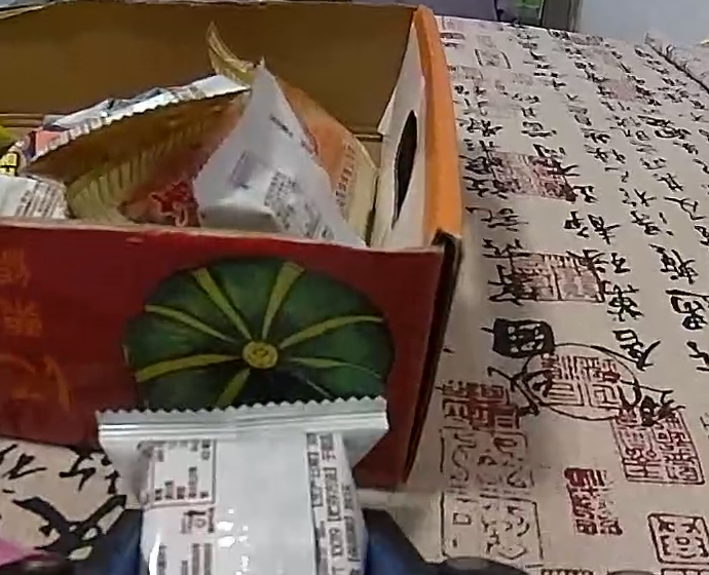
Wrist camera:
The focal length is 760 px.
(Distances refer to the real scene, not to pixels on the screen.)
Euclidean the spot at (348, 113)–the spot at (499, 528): 232 millimeters
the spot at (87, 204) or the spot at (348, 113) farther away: the spot at (348, 113)
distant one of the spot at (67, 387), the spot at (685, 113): the spot at (685, 113)
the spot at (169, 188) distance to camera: 186 millimeters
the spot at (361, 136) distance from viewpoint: 364 millimeters
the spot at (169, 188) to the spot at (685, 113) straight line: 397 millimeters
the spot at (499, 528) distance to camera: 176 millimeters
